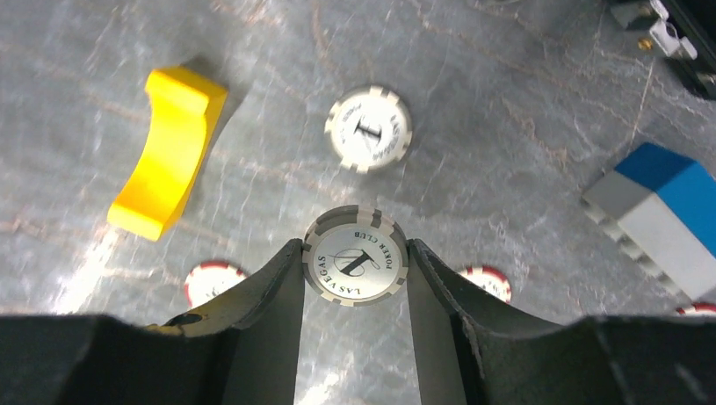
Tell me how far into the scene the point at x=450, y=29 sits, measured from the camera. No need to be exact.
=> Roughly 6 inches.
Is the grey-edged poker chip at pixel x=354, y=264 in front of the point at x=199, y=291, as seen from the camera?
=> yes
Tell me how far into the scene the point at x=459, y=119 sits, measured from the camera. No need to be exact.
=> Depth: 7 inches.
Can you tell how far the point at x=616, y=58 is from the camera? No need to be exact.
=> 7 inches, roughly.
